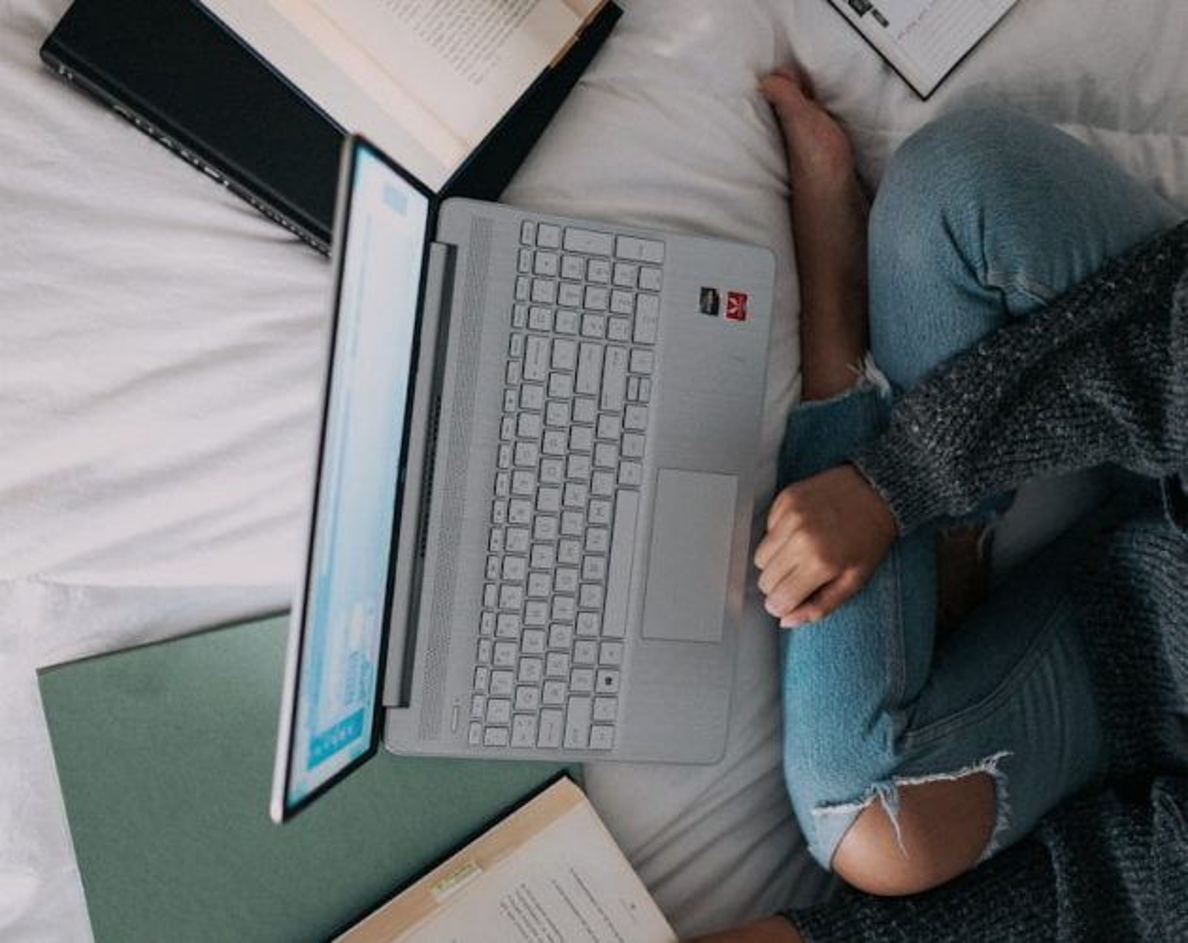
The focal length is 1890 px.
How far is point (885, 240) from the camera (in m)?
1.251
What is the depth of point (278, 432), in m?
1.265
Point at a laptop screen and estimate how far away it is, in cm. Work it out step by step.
Position in the image: (359, 476)
Endpoints: (313, 793), (387, 165)
Apparent size = √((387 - 313)² + (793 - 165)²) = 632 px
Actual size ≈ 36.0 cm
Depth = focal length · actual size / apparent size = 1890 · 36.0 / 632 = 107.7 cm
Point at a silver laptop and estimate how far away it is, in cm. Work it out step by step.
Position in the image: (521, 489)
Endpoints: (476, 755), (572, 223)
Apparent size = √((572 - 476)² + (755 - 223)²) = 541 px
Actual size ≈ 34.5 cm
Depth = focal length · actual size / apparent size = 1890 · 34.5 / 541 = 120.5 cm
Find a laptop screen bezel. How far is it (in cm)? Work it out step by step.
Position in the image: (317, 485)
Endpoints: (306, 808), (385, 157)
Apparent size = √((385 - 306)² + (808 - 157)²) = 656 px
Actual size ≈ 35.2 cm
Depth = focal length · actual size / apparent size = 1890 · 35.2 / 656 = 101.4 cm
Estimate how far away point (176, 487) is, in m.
1.252
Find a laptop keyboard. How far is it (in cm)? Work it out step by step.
Position in the image: (566, 489)
Endpoints: (540, 745), (593, 232)
Apparent size = √((593 - 540)² + (745 - 232)²) = 516 px
Actual size ≈ 33.1 cm
Depth = focal length · actual size / apparent size = 1890 · 33.1 / 516 = 121.2 cm
